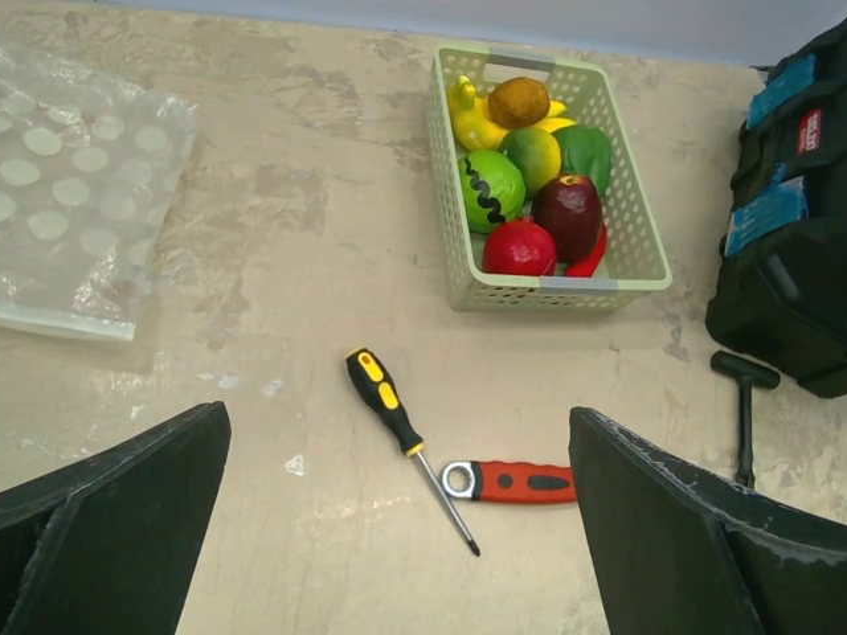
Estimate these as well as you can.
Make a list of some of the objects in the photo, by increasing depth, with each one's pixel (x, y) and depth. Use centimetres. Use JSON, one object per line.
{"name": "yellow black screwdriver", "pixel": [372, 381], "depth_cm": 48.4}
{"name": "red handled tool", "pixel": [514, 483], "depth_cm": 49.5}
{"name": "red pomegranate", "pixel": [522, 246], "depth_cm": 53.2}
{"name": "green plastic basket", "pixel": [635, 265], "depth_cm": 59.2}
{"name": "red chili pepper", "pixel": [586, 267], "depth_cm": 59.7}
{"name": "black T-handle tool", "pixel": [748, 375], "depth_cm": 61.0}
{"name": "green bell pepper", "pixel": [585, 150], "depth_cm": 61.4}
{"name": "brown kiwi", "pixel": [519, 102], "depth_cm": 61.8}

